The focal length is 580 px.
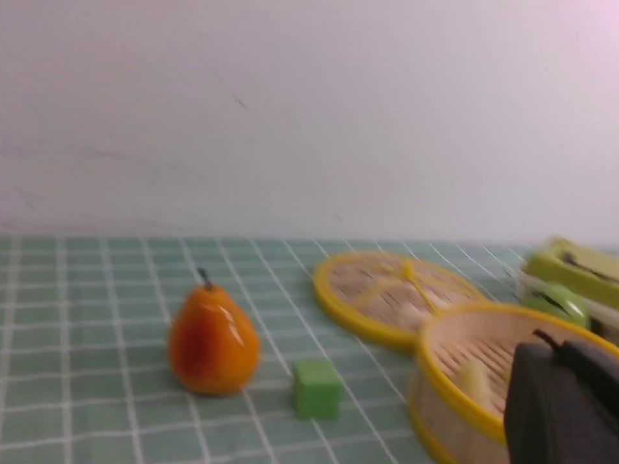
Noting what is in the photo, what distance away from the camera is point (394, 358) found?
61.9 cm

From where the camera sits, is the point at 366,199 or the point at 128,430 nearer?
the point at 128,430

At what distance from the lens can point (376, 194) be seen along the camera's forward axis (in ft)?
2.932

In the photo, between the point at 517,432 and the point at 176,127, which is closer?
the point at 517,432

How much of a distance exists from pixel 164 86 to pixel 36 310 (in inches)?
12.23

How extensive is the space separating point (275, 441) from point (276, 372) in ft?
0.304

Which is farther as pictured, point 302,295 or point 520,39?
point 520,39

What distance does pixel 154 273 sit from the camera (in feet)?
2.355

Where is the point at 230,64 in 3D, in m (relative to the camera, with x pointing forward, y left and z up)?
(0.751, 0.101, 0.215)

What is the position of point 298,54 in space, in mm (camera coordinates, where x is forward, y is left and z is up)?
(769, 15, 233)

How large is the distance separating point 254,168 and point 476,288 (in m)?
0.355

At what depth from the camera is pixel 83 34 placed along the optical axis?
689mm

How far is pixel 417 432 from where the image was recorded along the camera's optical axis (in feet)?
1.665

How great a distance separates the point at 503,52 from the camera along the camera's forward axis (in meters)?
0.850

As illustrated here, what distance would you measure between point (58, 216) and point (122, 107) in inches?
6.55

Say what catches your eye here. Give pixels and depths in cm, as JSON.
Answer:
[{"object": "steamer", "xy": [457, 403], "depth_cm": 45.0}]

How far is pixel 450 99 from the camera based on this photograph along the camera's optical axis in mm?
859

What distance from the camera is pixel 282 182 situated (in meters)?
0.840
